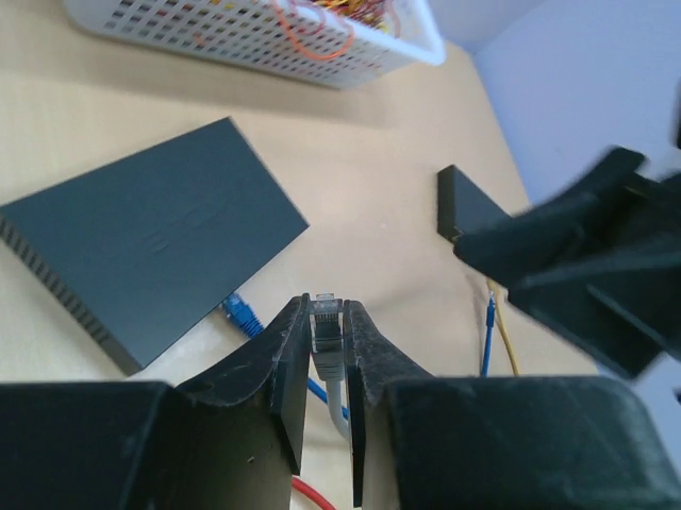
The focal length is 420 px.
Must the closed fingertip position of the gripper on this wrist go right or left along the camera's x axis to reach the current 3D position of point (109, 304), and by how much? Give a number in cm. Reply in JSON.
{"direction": "left", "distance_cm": 10.9}

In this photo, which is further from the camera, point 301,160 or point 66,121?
point 301,160

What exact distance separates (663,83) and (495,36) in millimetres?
307

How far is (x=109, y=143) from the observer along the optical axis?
0.255m

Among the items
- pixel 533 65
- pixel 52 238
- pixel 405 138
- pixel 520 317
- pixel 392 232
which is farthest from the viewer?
pixel 533 65

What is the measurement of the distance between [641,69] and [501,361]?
54.4 centimetres

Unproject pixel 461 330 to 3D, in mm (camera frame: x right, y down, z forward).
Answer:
(129, 76, 455)

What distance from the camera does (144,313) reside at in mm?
212

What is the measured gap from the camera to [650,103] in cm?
65.5

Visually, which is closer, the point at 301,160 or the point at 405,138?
the point at 301,160

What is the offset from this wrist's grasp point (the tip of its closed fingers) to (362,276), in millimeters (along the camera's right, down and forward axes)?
(23, -2, 225)

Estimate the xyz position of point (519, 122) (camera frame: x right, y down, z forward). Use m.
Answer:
(0.338, -0.266, 0.793)

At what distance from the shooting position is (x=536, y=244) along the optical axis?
226mm

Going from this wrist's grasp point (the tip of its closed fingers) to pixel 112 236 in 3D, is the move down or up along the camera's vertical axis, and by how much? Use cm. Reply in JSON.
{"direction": "up", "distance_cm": 2.9}

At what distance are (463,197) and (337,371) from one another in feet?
1.349

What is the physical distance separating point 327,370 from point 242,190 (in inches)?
6.76

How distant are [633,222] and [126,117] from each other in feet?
1.029

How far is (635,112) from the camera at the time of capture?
26.33 inches

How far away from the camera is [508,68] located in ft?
2.636

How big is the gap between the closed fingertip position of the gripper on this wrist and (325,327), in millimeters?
10

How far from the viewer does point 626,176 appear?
229mm

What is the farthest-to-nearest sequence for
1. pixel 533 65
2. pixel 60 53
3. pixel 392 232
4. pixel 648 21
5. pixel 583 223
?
pixel 533 65 → pixel 648 21 → pixel 392 232 → pixel 60 53 → pixel 583 223

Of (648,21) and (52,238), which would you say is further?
(648,21)

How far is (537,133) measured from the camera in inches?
30.37

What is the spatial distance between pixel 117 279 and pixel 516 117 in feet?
2.604

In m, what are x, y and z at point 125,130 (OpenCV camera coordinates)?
(-0.141, -0.085, 0.266)

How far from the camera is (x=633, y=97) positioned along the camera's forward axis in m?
0.670
